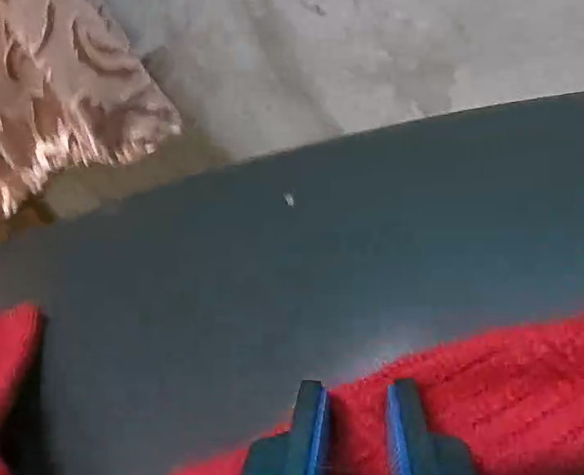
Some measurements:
* **pixel (568, 347) camera distance:** 10.5 cm.
* **closer to viewer pixel (248, 278) vs pixel (106, 100):** Pixel (248, 278).
* **range to pixel (13, 51):** 24.9 cm.
* **pixel (78, 410) or pixel (104, 90) in front:** Pixel (78, 410).
* **dist pixel (568, 347) to pixel (106, 100):** 27.5 cm.
* **pixel (226, 276) depth:** 17.7 cm.
